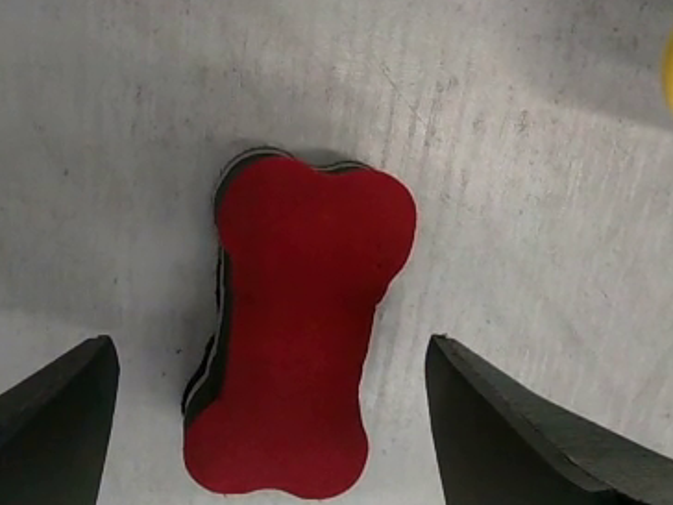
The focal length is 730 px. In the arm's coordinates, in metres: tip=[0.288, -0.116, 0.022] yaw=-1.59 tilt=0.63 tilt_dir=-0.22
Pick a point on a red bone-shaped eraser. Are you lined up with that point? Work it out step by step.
Red bone-shaped eraser: pixel (293, 332)
Going straight down, the gripper lands at: (268, 352)
Gap right in the image: about 0.004 m
Gap up in the image: about 0.007 m
Image right, in the arm's axes = (cos(yaw), sin(yaw)) = (cos(-1.59), sin(-1.59)) = (-0.019, -1.000)
Image up, in the arm's axes = (-sin(yaw), cos(yaw)) = (1.000, -0.019)
Move = gap right * image right + gap up * image up = 0.004 * (-0.019, -1.000) + 0.007 * (1.000, -0.019) = (0.007, -0.004) m
Goal = tip + move = (0.288, -0.116) + (0.007, -0.004) = (0.295, -0.120) m
Length of the move = sqrt(0.007^2 + (-0.004)^2) = 0.008 m
Lined up (within 0.02 m)? 0.008 < 0.02, so yes
